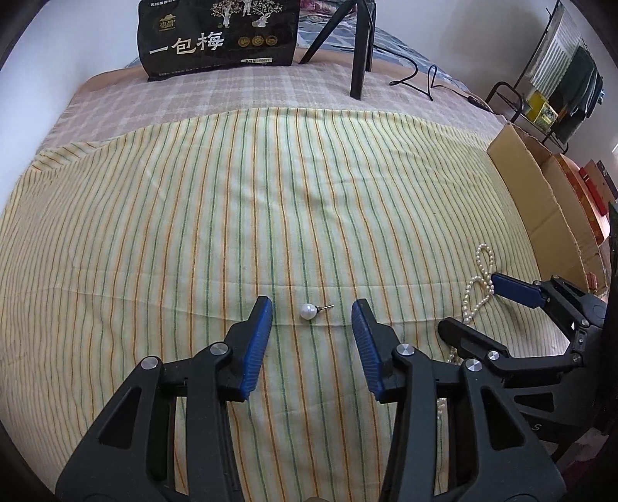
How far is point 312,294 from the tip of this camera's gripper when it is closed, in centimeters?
0.7

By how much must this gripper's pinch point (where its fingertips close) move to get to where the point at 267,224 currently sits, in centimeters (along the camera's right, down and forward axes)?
(-2.6, -4.7, 1.5)

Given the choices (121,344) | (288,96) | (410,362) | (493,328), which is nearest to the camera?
(410,362)

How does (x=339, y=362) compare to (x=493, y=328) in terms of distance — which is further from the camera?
(x=493, y=328)

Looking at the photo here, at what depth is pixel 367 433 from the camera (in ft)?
0.316

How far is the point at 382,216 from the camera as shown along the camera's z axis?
6.42 inches

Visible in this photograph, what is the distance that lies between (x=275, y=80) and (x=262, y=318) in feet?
0.932

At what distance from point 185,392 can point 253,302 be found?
0.210 ft

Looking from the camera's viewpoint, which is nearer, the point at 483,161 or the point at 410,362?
the point at 410,362

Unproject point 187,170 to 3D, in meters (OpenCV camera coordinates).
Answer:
(-0.092, -0.055, 0.155)

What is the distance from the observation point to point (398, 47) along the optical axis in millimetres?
640

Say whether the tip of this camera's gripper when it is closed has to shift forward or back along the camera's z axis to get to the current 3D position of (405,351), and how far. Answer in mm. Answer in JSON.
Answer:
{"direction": "back", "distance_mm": 57}

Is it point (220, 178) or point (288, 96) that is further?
point (288, 96)

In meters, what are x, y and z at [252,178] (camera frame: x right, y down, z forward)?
(-0.040, -0.046, 0.161)

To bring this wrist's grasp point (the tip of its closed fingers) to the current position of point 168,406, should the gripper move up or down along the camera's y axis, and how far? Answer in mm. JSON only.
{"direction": "down", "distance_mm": 20}

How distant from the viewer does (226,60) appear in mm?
247

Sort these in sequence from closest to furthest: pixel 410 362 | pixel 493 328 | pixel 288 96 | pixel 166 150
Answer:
1. pixel 410 362
2. pixel 493 328
3. pixel 166 150
4. pixel 288 96

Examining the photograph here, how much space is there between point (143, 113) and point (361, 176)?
243 mm

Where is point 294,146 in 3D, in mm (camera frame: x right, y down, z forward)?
(-12, -80, 184)

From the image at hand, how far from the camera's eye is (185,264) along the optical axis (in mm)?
123

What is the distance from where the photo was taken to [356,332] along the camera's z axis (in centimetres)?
10.8

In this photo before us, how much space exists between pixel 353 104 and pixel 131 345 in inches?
11.93

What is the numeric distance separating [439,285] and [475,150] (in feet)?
0.773

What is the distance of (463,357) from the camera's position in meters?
0.107

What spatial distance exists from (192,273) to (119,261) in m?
0.055

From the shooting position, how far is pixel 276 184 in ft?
0.531

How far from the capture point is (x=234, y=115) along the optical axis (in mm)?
195
